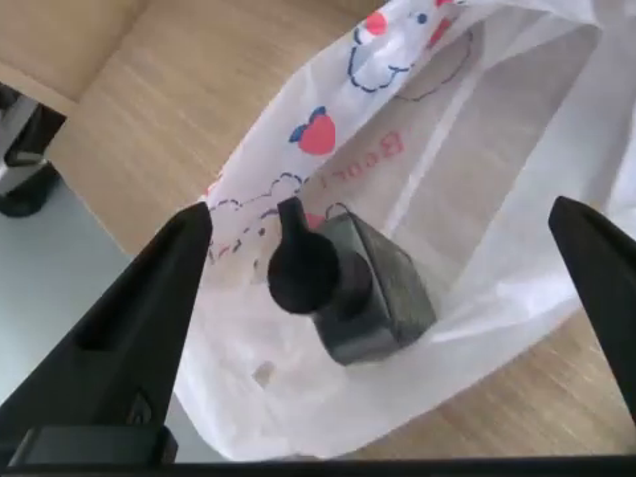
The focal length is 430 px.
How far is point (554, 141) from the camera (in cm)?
25.1
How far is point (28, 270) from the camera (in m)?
1.591
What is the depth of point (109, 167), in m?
0.417
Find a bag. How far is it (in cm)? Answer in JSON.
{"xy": [482, 106], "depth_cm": 28.0}
